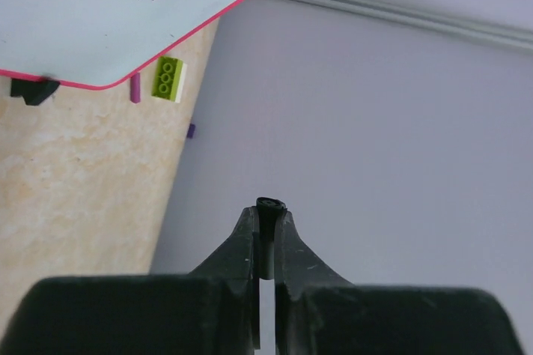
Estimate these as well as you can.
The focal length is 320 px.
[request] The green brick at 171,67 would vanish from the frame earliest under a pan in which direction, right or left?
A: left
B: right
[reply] B
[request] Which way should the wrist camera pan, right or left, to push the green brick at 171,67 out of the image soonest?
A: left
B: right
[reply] B
